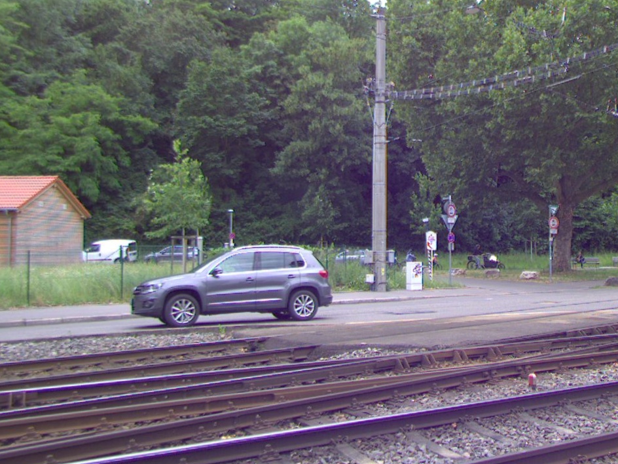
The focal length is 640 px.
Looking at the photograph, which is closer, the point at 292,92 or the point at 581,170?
the point at 581,170

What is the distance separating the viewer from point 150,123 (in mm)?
55590

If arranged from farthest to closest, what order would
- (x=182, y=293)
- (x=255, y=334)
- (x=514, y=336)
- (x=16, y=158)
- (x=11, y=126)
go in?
(x=11, y=126) > (x=16, y=158) > (x=182, y=293) > (x=255, y=334) > (x=514, y=336)

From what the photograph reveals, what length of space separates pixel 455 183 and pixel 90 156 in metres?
30.3

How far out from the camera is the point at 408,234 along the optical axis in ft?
184

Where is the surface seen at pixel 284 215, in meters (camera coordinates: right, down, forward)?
(-1.83, -1.29, 54.40)

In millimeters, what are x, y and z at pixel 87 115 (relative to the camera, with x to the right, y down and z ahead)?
(-16096, -8370, 51816)

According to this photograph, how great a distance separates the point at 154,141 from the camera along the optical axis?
61006 millimetres

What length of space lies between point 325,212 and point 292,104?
9.05 metres

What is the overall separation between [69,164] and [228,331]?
140ft

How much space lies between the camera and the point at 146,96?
190 feet

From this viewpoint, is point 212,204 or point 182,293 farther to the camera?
point 212,204

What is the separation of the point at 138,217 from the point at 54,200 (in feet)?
59.2

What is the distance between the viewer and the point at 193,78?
5465cm

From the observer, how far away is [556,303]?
633 inches

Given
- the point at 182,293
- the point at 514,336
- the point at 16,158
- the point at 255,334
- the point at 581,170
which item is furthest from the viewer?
the point at 16,158

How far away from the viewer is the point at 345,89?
5197 cm

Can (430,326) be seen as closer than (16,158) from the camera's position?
Yes

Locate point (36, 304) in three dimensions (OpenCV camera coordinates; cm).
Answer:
(-756, 197, 2010)

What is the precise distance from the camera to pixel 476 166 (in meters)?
39.1

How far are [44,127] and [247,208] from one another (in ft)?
52.7

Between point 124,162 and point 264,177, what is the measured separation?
37.0ft

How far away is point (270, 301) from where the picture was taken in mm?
14698
